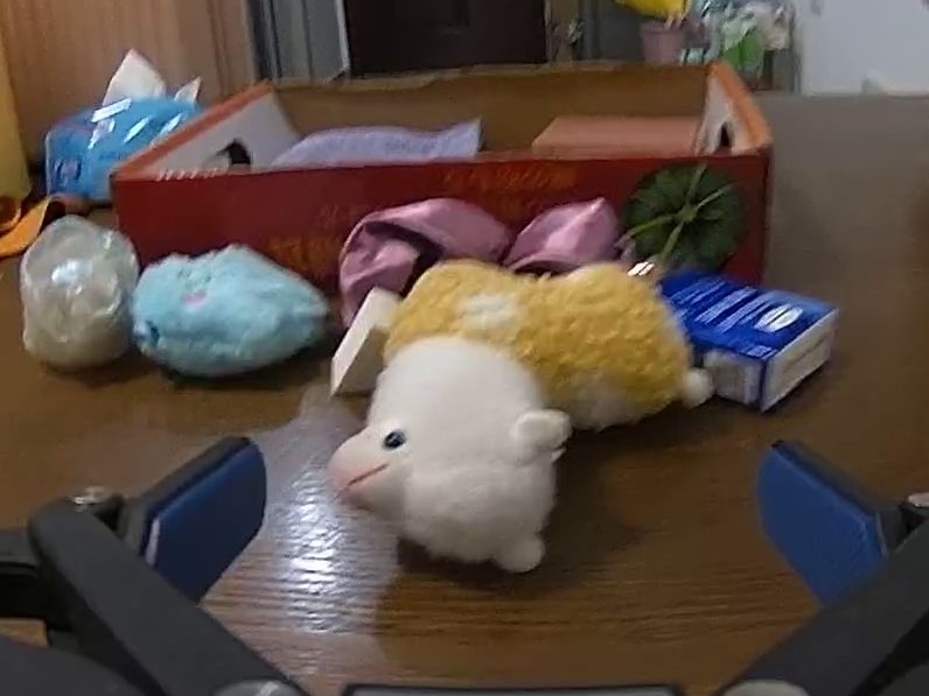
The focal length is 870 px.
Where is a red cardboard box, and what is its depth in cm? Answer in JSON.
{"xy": [205, 190], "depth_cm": 41.1}
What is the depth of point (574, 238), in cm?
34.2
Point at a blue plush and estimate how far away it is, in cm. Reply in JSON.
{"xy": [231, 311], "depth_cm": 34.5}
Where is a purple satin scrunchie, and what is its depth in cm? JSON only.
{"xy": [399, 243], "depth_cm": 36.4}
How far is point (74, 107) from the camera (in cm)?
69.9
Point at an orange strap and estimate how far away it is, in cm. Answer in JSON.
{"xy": [11, 227], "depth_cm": 56.7}
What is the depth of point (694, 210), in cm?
38.7
